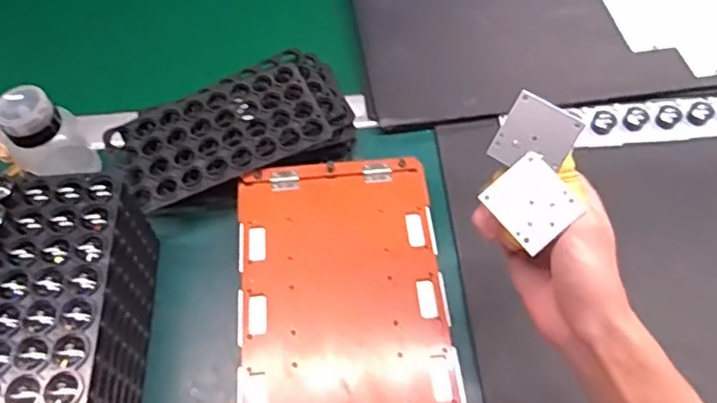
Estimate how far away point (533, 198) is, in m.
0.369
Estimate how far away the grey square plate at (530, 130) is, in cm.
38.1
